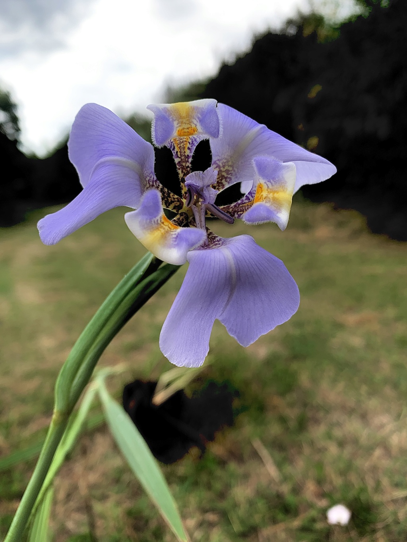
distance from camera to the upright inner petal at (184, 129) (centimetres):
14
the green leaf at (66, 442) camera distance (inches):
7
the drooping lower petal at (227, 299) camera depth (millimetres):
117
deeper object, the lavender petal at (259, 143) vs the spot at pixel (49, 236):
lavender petal at (259, 143)
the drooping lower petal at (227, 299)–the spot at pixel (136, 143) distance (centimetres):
4
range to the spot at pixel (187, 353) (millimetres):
110
